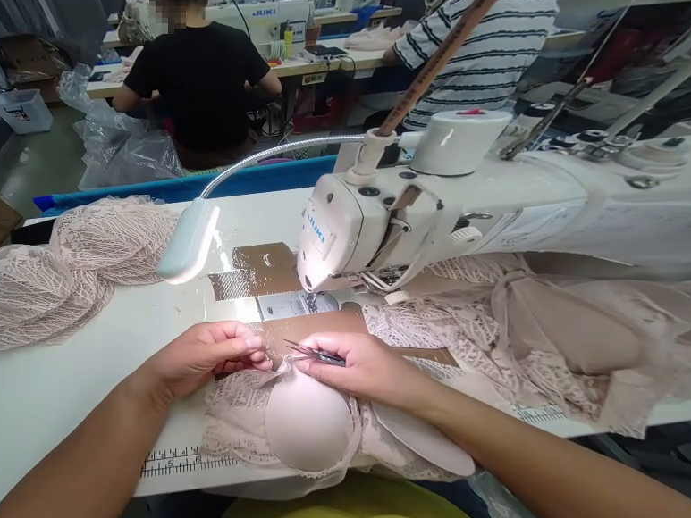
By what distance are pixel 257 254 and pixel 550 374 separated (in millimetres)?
356

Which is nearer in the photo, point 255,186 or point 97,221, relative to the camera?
point 97,221

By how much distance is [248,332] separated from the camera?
25.5 centimetres

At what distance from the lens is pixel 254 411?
24.8cm

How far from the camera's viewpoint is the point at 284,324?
1.109 feet

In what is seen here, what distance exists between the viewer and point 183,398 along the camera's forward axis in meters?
0.235

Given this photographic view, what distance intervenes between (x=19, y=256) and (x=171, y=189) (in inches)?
14.39

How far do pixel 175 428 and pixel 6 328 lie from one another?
0.833 feet

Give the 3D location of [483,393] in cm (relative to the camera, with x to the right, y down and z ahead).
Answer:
(13.1, 18.1, 33.8)

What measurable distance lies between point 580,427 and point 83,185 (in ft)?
5.996

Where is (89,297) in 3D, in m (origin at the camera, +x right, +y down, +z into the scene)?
(-0.300, 0.058, 0.252)

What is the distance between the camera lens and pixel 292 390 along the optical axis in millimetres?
255

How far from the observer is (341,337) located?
0.267 metres

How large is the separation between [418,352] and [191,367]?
0.249 m

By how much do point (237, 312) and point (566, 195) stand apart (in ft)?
0.992

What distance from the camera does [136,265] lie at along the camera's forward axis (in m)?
0.312

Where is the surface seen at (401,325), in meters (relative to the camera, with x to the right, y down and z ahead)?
(0.062, 0.106, 0.374)

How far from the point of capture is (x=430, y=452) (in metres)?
0.253

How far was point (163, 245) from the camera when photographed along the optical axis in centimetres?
34.8
